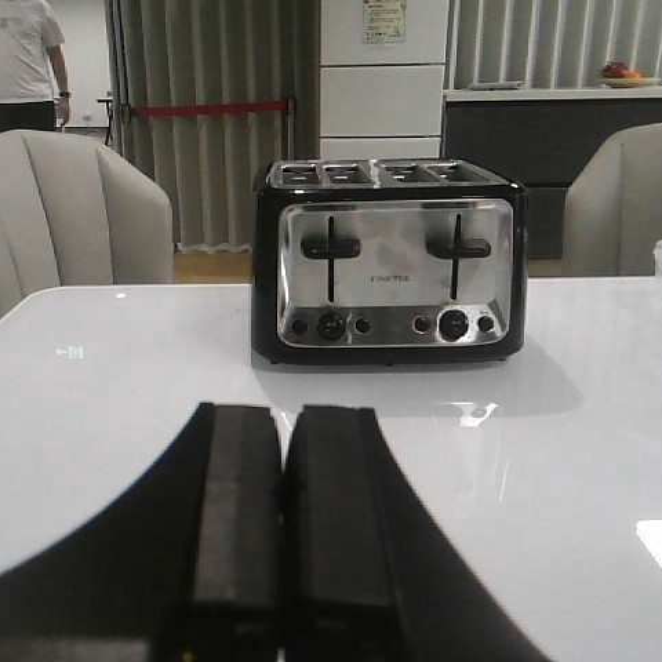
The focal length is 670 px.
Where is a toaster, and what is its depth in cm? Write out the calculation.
Position in the image: (389, 262)
Edges: (253, 262), (526, 262)
Size in the image = 526 − 253 = 273 px
Physical size ≈ 25.5 cm
Distance = focal length × physical size ÷ size in the image = 670 × 25.5 ÷ 273 = 62.6 cm
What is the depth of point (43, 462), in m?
0.507
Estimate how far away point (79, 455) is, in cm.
51.7
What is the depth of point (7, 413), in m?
0.586
